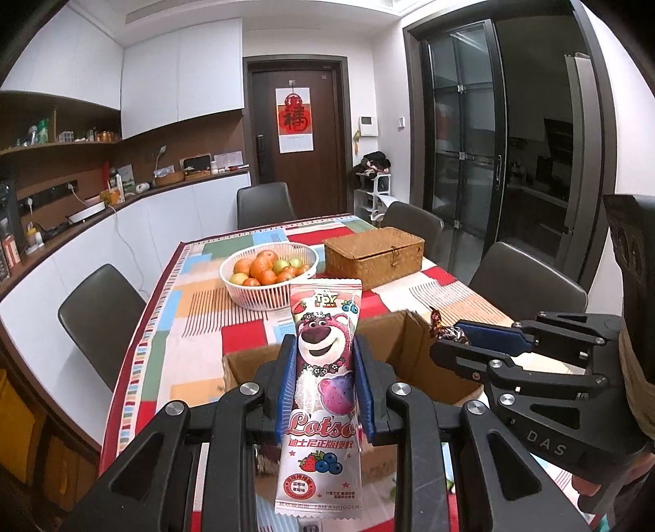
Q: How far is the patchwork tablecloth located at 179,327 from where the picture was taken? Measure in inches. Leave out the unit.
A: 20.2
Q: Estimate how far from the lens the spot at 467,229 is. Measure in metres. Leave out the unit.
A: 1.543
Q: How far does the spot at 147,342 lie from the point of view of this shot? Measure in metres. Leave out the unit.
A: 0.447
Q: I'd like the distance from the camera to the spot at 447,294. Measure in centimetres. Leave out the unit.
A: 57.7
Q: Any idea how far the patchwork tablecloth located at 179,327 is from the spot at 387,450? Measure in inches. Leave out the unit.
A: 20.6
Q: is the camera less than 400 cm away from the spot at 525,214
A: yep
